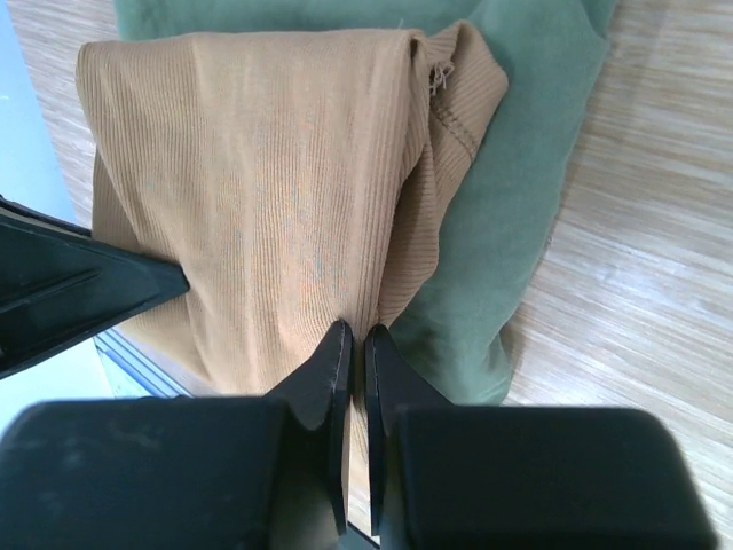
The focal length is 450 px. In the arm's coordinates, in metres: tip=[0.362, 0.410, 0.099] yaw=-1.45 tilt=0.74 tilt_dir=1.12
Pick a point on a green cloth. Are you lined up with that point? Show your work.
Green cloth: at (548, 42)
Spot straight below the gripper: (406, 294)
Error right in the image ≈ 0.026 m
Error up in the image ≈ 0.084 m
Image right, in the arm's axes = (cos(yaw), sin(yaw)) = (cos(-1.45), sin(-1.45)) = (0.121, -0.993)
Image up, in the arm's axes = (-sin(yaw), cos(yaw)) = (0.993, 0.121)
Move = error right × image right + error up × image up = 0.026 × (0.121, -0.993) + 0.084 × (0.993, 0.121) = (0.087, -0.016) m
New position = tip + move = (0.362, 0.410) + (0.087, -0.016) = (0.449, 0.394) m
Length of the move = √(0.087² + (-0.016)²) = 0.088 m
Lined up (within 0.02 m)? 0.088 ≥ 0.02, so no
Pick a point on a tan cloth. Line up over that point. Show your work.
Tan cloth: at (260, 154)
Spot straight below the gripper: (406, 294)
Error right in the image ≈ -0.044 m
Error up in the image ≈ 0.051 m
Image right, in the arm's axes = (cos(yaw), sin(yaw)) = (cos(-1.45), sin(-1.45)) = (0.121, -0.993)
Image up, in the arm's axes = (-sin(yaw), cos(yaw)) = (0.993, 0.121)
Move = error right × image right + error up × image up = -0.044 × (0.121, -0.993) + 0.051 × (0.993, 0.121) = (0.045, 0.050) m
New position = tip + move = (0.362, 0.410) + (0.045, 0.050) = (0.407, 0.460) m
Length of the move = √(0.045² + 0.050²) = 0.067 m
Lined up to begin with (within 0.02 m)? 0.067 ≥ 0.02, so no
